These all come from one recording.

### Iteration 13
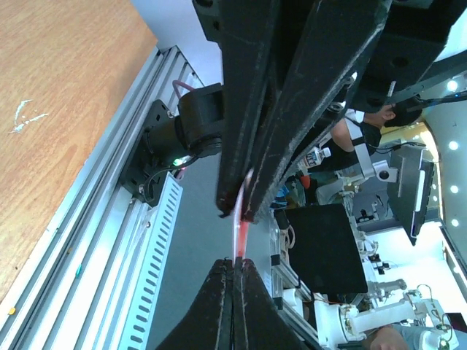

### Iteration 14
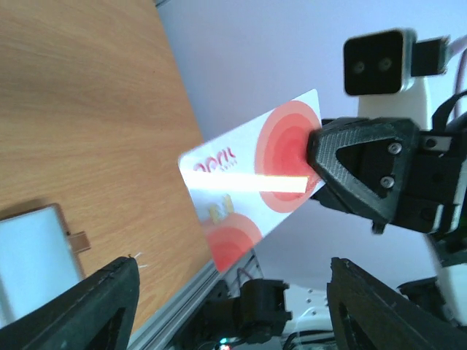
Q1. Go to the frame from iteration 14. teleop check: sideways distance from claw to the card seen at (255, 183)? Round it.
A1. right 1 centimetre

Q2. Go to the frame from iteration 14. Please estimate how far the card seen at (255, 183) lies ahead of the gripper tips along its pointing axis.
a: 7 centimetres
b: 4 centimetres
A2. b

